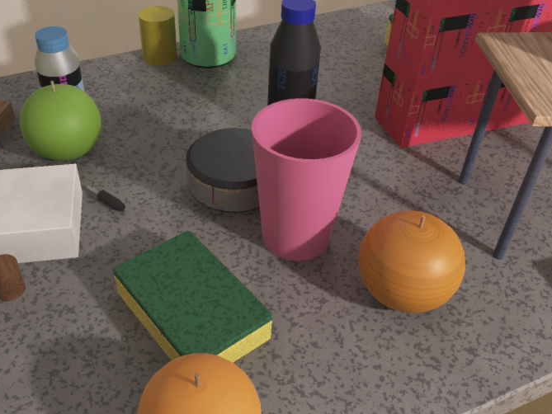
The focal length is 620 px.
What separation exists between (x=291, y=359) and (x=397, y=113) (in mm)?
286

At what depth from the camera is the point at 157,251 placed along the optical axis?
0.461m

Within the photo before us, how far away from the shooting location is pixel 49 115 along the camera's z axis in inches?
20.96

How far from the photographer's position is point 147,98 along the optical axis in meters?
0.664

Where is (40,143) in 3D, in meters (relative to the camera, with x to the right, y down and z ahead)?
(-0.209, -0.057, 0.541)

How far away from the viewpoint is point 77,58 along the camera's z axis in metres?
0.604

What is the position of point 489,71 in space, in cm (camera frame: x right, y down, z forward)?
(19.9, -12.6, 59.1)

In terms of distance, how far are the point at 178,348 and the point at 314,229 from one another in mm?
140

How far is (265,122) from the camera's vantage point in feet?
1.529

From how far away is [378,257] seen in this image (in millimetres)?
434

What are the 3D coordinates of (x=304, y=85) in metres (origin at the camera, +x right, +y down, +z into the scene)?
(0.027, -0.112, 0.576)

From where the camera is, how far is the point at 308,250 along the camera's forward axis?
19.34 inches

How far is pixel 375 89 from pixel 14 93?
0.396 meters

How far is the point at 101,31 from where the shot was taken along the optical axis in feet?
3.425

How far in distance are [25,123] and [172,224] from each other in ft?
0.534

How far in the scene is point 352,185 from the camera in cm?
57.3

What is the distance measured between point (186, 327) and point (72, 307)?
101 mm

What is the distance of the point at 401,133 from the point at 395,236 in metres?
0.203
